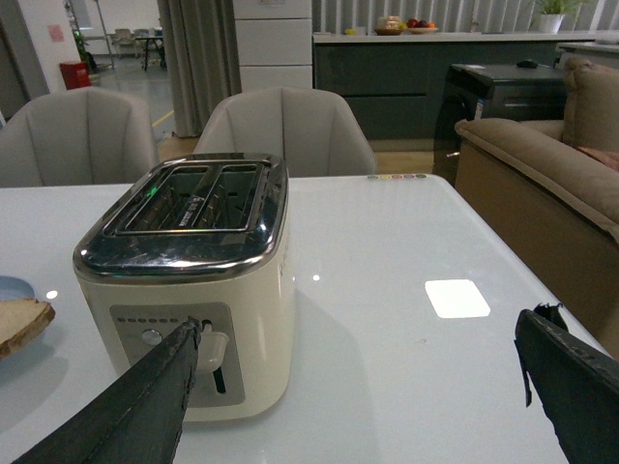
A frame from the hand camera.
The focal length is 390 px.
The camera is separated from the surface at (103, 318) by 27.0 centimeters.
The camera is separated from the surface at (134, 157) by 99.6 centimeters.
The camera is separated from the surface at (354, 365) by 42.2 centimeters.
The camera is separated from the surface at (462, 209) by 74.2 centimeters.
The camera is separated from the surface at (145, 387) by 7.4 centimeters.
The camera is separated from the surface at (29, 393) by 39.5 centimeters.
